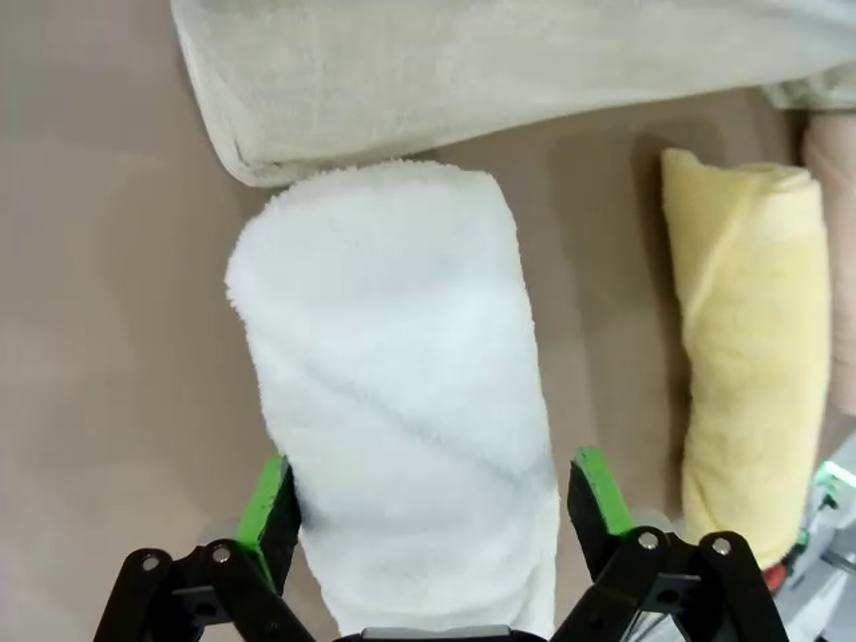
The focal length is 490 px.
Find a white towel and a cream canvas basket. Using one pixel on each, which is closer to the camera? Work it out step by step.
White towel: pixel (403, 400), depth ≈ 11.3 cm
Cream canvas basket: pixel (508, 68), depth ≈ 8.8 cm
Compare the depths: 8.8 < 11.3
Answer: cream canvas basket
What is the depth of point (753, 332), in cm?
17.2
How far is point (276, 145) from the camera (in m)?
0.115
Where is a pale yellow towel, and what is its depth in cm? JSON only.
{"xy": [748, 361], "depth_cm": 17.8}
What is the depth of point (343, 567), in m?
0.126
